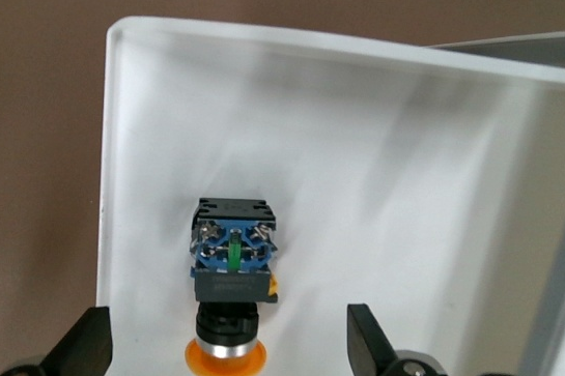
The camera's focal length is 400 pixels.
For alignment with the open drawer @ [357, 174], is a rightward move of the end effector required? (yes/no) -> Yes.
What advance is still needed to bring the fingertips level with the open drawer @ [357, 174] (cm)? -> 4.1 centimeters.
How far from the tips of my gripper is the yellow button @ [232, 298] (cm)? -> 2.2 centimeters.
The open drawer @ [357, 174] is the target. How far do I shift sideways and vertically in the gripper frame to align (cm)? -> 6.2 centimeters to the right and 5.1 centimeters up.
